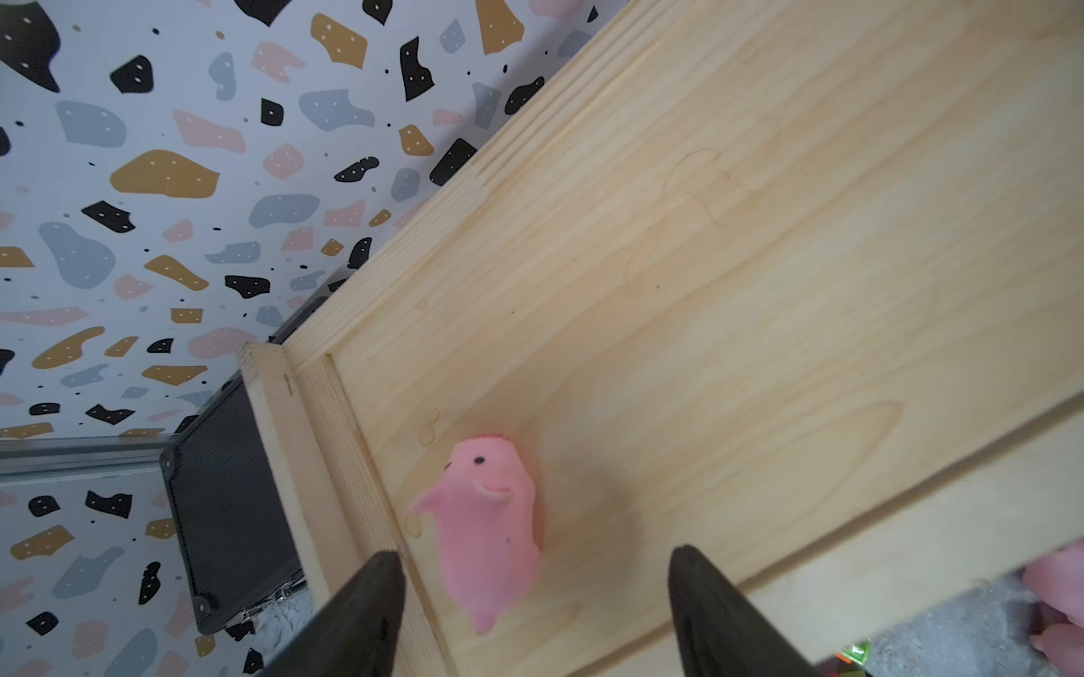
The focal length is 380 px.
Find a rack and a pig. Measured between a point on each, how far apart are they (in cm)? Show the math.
Rack: at (763, 293), depth ≈ 11.4 cm
Pig: at (489, 522), depth ≈ 11.1 cm
Difference across the image ≈ 10.3 cm
Depth difference = 11.4 − 11.1 = 0.3 cm
Total distance = √(difference across the image² + depth difference²) = √(10.3² + 0.3²) = 10.3 cm
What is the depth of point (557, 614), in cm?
12.1
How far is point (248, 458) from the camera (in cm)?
39.8
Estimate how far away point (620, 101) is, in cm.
13.8
